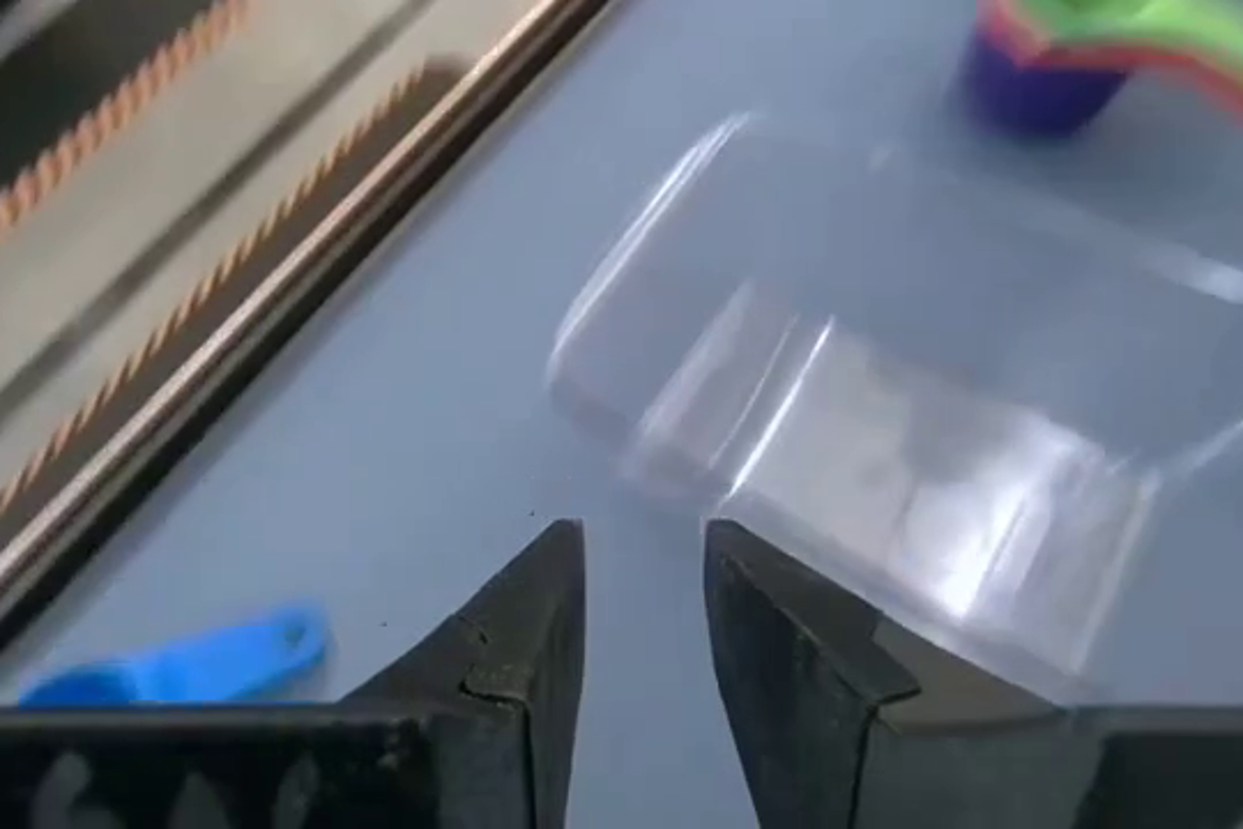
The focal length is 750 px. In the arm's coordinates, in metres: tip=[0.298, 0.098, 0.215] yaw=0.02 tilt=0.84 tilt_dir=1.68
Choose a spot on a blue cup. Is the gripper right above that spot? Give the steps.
Blue cup: pixel (180, 659)
Where the gripper would land: (656, 722)
Gap right in the image ~ -0.202 m
Gap up in the image ~ 0.024 m
Image right, in the arm's axes = (cos(yaw), sin(yaw)) = (cos(0.02), sin(0.02)) = (1.000, 0.020)
Image up, in the arm's axes = (-sin(yaw), cos(yaw)) = (-0.020, 1.000)
Move = gap right * image right + gap up * image up = -0.202 * (1.000, 0.020) + 0.024 * (-0.020, 1.000) = (-0.202, 0.020) m
Goal = tip + move = (0.298, 0.098) + (-0.202, 0.020) = (0.096, 0.118) m
Length of the move = sqrt((-0.202)**2 + 0.020**2) = 0.203 m
Lined up (within 0.02 m)? 0.203 >= 0.02, so no
